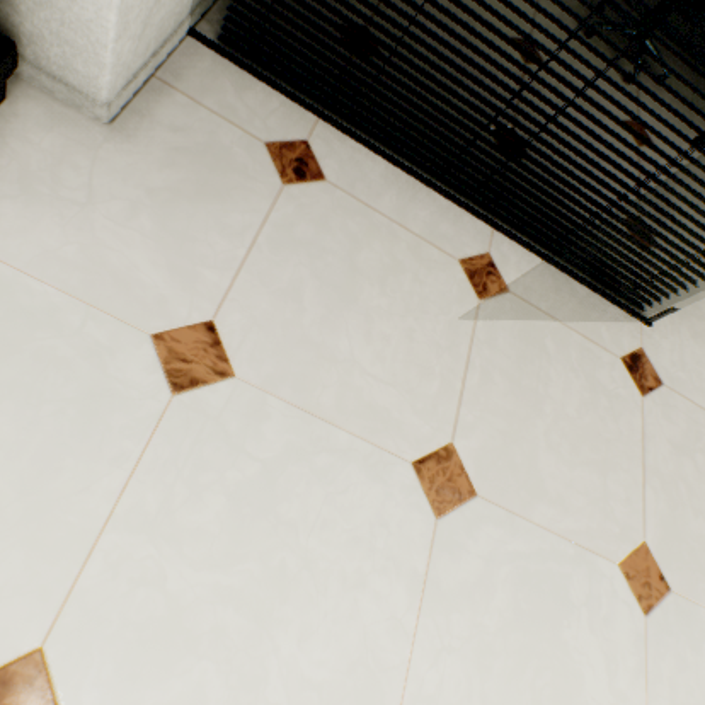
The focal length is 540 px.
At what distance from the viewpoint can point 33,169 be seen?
130cm

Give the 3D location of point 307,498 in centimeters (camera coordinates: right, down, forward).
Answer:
(-11, 35, 133)

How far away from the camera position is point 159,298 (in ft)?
4.37

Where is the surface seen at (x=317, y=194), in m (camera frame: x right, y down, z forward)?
(-0.11, -0.50, 1.69)

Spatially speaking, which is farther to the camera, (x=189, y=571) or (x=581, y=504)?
(x=581, y=504)

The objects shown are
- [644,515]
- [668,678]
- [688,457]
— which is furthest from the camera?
[688,457]

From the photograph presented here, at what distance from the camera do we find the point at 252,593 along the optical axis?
1.20 meters

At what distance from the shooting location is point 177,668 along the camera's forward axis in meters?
1.09

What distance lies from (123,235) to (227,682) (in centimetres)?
103

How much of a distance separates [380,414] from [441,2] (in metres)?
2.07

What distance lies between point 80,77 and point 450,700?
1.76m

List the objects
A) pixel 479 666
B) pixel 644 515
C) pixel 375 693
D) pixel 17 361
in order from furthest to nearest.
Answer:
pixel 644 515, pixel 479 666, pixel 375 693, pixel 17 361

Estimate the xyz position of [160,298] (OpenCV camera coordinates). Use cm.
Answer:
(-48, -14, 133)

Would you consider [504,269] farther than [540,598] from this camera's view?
Yes

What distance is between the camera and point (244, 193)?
1.56 m

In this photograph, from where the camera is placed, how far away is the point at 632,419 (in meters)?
1.98

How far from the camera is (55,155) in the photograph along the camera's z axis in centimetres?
134

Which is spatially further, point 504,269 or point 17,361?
point 504,269

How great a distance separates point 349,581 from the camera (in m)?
1.30

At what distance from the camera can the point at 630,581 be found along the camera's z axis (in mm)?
1697

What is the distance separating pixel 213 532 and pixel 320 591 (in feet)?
0.93

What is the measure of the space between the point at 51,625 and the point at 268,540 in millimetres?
437

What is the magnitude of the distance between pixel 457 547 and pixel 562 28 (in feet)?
4.63
